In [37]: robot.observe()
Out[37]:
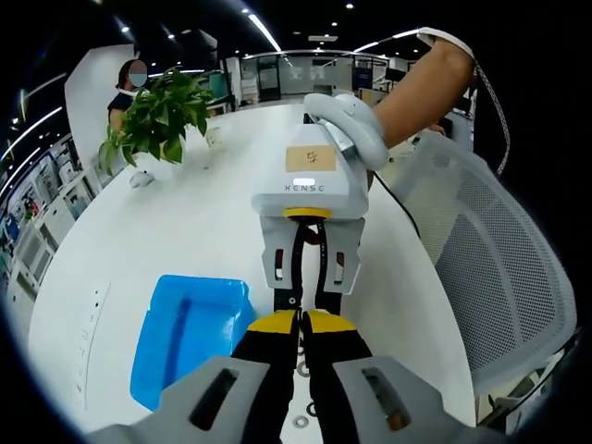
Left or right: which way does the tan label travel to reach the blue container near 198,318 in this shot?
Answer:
left
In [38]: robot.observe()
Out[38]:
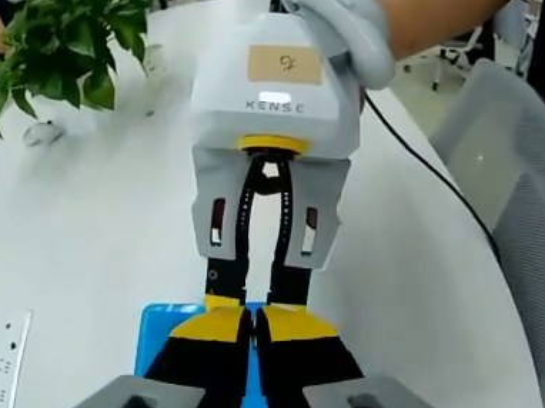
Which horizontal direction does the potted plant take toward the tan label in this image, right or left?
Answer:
right
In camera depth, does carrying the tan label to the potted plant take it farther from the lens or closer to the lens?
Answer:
farther
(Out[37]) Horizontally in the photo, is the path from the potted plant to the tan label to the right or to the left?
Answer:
right
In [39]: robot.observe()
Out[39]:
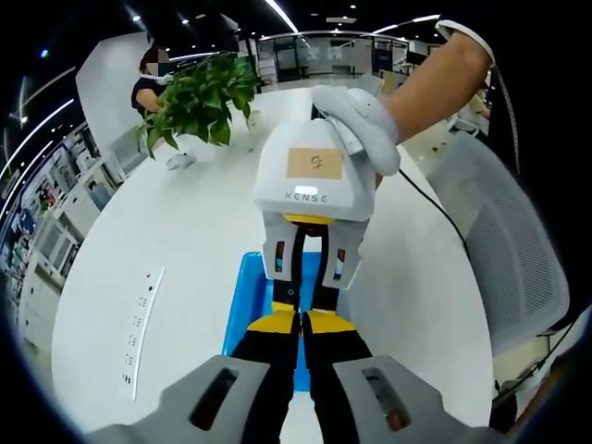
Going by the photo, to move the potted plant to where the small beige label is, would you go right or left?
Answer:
right
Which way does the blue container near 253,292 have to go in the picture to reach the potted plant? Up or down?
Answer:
up
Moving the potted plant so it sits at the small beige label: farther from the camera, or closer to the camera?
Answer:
closer
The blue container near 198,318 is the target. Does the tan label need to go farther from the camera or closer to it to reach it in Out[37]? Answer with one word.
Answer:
farther
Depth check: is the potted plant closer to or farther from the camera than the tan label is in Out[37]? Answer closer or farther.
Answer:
farther
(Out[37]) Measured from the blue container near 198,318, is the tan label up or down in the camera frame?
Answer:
up
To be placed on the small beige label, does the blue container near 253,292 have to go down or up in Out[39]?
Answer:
up
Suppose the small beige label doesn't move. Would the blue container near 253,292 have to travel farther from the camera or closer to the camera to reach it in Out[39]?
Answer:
closer
